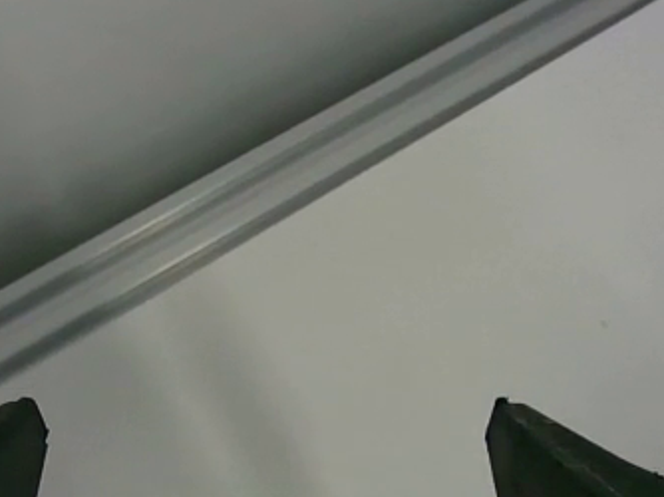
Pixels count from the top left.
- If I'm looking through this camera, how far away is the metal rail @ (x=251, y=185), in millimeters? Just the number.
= 416
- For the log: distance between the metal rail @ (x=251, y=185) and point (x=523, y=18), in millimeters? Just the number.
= 184
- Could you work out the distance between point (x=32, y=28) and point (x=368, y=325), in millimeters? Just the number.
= 194
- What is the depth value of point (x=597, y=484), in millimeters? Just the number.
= 100
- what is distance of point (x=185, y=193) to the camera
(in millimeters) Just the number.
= 422
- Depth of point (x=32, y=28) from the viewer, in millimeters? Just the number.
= 339
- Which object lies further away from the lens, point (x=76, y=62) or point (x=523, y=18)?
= point (x=523, y=18)
